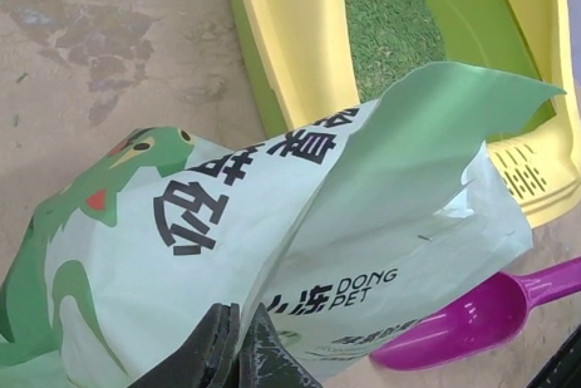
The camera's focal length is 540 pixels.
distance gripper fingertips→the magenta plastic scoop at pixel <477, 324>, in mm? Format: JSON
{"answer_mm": 319}
